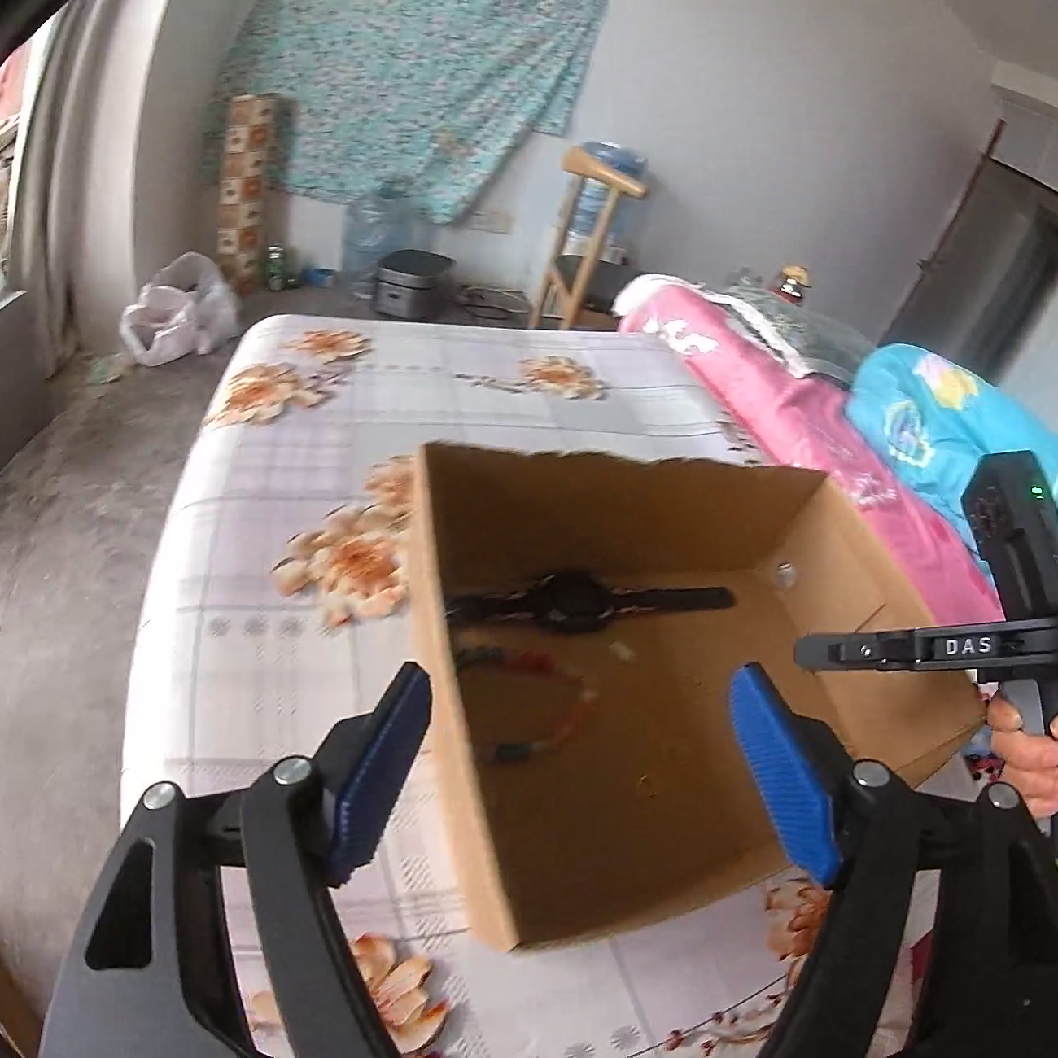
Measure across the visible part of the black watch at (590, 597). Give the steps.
Physical size ≈ 4.0 cm
Endpoints: (590, 574), (590, 631)
Size in the image = 631 - 574 = 57 px
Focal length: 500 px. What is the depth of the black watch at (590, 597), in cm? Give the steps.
Distance = focal length · physical size / size in the image = 500 · 4.0 / 57 = 35.1 cm
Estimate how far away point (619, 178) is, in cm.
75.6
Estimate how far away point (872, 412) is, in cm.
67.1
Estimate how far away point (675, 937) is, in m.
0.198
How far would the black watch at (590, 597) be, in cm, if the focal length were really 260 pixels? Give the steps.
Distance = focal length · physical size / size in the image = 260 · 4.0 / 57 = 18.2 cm
